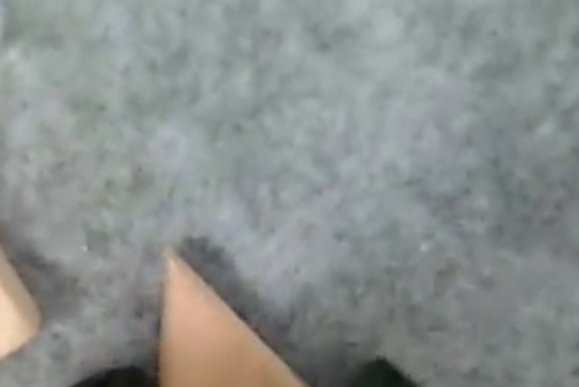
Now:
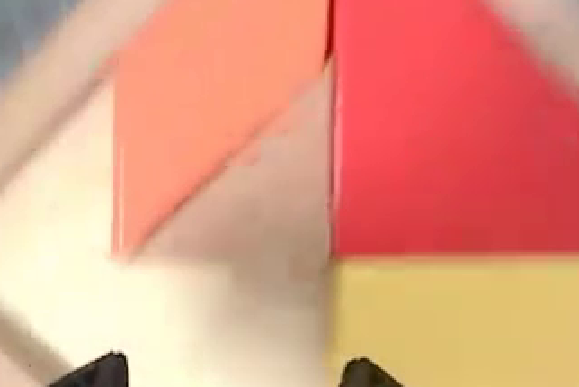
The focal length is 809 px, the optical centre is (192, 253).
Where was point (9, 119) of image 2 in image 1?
out of view
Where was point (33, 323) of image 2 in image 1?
out of view
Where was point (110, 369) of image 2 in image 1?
on the gripper
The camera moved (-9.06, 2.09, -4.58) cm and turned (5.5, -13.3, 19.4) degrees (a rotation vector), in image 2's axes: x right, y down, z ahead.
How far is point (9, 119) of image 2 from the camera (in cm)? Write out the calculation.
In image 1: out of view, so can't triangulate
Estimated depth ≈ 14.2 cm
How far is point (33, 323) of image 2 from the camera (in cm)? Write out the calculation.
In image 1: out of view, so can't triangulate
Estimated depth ≈ 15.4 cm
